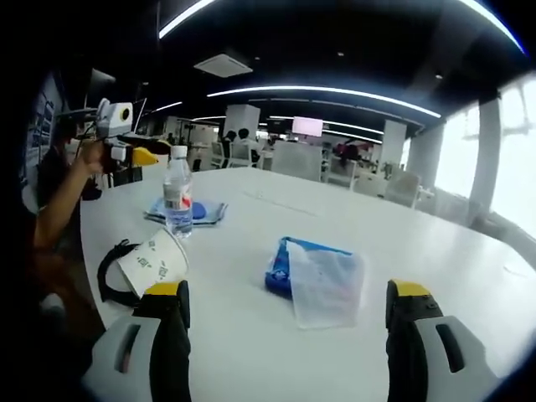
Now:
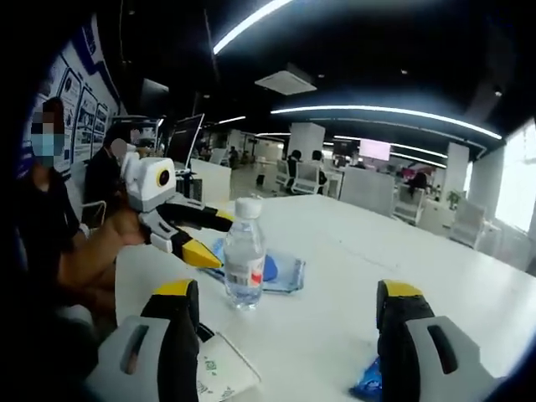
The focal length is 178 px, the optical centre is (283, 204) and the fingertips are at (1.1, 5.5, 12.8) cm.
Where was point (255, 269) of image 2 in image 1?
[184, 193]
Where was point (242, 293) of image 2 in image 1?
[176, 218]
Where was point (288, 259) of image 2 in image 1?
[214, 204]
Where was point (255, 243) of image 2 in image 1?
[183, 173]
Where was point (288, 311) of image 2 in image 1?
[212, 236]
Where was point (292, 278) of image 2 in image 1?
[216, 214]
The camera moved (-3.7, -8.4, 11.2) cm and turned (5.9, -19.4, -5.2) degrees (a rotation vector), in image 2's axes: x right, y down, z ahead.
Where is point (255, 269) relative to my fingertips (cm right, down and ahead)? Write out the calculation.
Match in image 1: (184, 193)
Lens distortion: too large to triangulate
Estimated depth ~ 21.3 cm
Right of the camera ~ -3.6 cm
Down from the camera ~ 8.3 cm
From the fingertips = (right, down, depth) - fingertips = (-3.6, 8.3, 21.3) - (1.1, 5.5, 12.8) = (-4.7, 2.8, 8.5) cm
Between the fingers? no
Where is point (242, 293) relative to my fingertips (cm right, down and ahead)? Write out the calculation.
Match in image 1: (176, 218)
Lens distortion: too large to triangulate
Estimated depth ~ 22.4 cm
Right of the camera ~ -5.8 cm
Down from the camera ~ 12.7 cm
From the fingertips = (right, down, depth) - fingertips = (-5.8, 12.7, 22.4) - (1.1, 5.5, 12.8) = (-6.9, 7.2, 9.6) cm
Between the fingers? no
